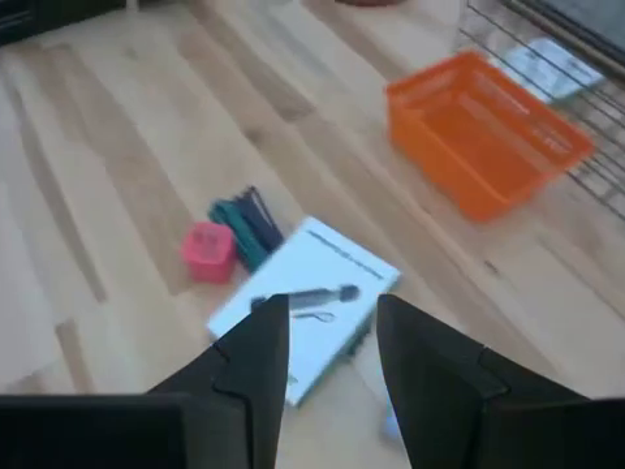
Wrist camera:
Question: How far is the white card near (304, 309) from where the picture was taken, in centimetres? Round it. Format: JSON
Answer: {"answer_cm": 29}

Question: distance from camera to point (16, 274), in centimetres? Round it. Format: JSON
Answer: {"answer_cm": 33}

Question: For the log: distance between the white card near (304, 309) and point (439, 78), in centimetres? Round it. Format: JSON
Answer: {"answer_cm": 27}

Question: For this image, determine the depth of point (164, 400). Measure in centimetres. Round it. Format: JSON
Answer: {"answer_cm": 4}

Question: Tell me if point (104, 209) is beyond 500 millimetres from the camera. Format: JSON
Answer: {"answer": false}

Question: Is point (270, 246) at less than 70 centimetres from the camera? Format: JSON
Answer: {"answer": true}

